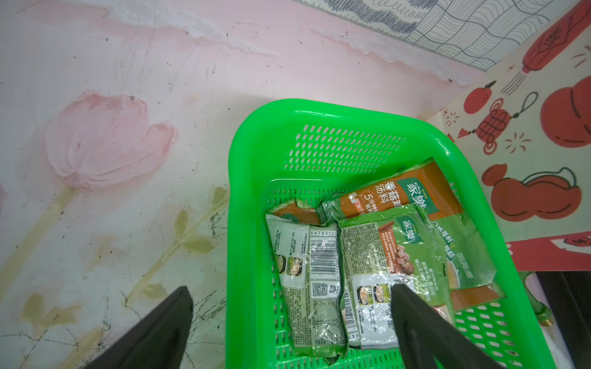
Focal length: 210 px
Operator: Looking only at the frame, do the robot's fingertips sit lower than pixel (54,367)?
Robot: No.
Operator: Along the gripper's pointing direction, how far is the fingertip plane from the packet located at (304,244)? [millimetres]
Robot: In the pointing direction, the distance still to close between the jaws and the packet located at (304,244) is 102 millimetres.
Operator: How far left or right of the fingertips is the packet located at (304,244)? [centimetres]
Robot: To line the gripper up with the packet located at (304,244), it needs to move 1.4 centimetres right.
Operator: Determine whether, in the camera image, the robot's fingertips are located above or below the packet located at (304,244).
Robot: In the camera image, the robot's fingertips are below the packet located at (304,244).
